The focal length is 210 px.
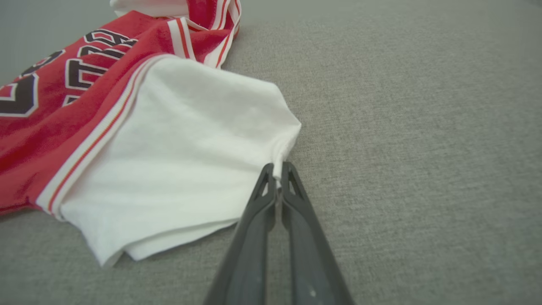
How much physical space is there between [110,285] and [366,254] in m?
0.12

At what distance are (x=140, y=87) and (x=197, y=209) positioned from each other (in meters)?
0.08

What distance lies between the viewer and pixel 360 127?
13.0 centimetres

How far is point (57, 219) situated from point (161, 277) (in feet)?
0.27

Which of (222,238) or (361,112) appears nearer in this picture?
(222,238)

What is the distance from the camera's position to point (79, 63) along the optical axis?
17.1 cm

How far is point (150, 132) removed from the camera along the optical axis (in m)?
0.12

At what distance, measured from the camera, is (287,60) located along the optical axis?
189mm

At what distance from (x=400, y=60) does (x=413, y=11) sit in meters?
0.12

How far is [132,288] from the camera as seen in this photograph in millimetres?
93

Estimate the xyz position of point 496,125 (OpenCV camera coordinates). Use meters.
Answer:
(0.138, -0.016, 0.121)

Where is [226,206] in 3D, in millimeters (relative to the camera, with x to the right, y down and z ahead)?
(-21, 27, 103)

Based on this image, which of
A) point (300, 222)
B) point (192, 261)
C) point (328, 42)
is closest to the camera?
point (300, 222)

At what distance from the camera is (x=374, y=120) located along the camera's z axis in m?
0.13

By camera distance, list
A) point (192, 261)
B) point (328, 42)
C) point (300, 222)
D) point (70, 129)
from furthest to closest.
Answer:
point (328, 42)
point (70, 129)
point (192, 261)
point (300, 222)

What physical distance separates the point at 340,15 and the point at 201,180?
253mm

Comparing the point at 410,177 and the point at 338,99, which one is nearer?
the point at 410,177

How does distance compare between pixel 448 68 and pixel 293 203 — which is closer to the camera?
pixel 293 203

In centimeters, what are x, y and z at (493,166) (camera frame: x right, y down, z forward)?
(11.9, 0.8, 10.6)

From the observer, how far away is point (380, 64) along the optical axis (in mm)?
168

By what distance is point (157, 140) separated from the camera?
116 millimetres

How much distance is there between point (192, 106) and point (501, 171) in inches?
6.68

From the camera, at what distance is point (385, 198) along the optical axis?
0.10 metres
